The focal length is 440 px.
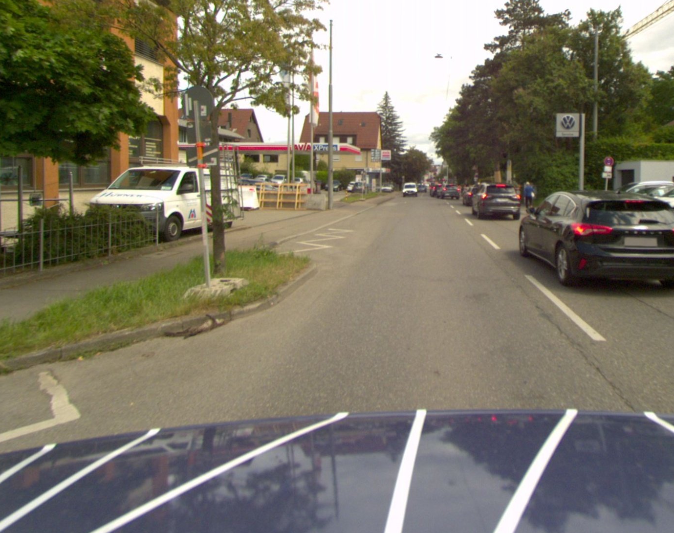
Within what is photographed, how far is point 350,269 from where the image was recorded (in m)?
9.02

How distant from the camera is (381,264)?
936 centimetres

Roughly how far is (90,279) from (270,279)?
10.4 ft

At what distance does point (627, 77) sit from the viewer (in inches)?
950

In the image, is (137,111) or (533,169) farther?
(533,169)

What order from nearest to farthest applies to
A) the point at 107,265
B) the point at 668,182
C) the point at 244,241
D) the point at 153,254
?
the point at 107,265, the point at 153,254, the point at 244,241, the point at 668,182

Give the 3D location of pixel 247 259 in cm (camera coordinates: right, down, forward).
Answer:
(-165, -20, 936)

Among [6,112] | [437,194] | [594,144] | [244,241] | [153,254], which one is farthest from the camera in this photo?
[437,194]

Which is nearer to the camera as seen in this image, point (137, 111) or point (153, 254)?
point (137, 111)

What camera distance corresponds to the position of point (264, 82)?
7409 millimetres

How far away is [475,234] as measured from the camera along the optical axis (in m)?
13.7

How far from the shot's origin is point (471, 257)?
379 inches

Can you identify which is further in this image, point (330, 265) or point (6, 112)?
point (330, 265)

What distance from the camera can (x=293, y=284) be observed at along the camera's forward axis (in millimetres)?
7335

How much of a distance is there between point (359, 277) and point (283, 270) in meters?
1.31

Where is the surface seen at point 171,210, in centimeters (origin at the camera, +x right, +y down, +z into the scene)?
(-387, -145, 1176)

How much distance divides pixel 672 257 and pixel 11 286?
9277mm

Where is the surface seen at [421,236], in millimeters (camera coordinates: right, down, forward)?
(2719, -915, 13749)

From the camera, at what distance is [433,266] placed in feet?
28.7

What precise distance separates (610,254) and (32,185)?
39.1 feet

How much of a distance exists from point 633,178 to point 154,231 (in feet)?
83.6

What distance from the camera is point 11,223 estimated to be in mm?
10814

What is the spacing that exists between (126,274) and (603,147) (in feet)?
89.4
